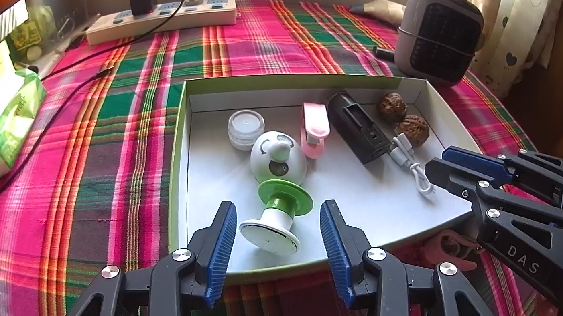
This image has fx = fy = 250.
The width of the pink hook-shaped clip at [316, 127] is 2.1 cm.
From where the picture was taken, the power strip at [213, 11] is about 32.0 cm away.
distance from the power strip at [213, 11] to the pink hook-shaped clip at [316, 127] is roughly 26.5 cm
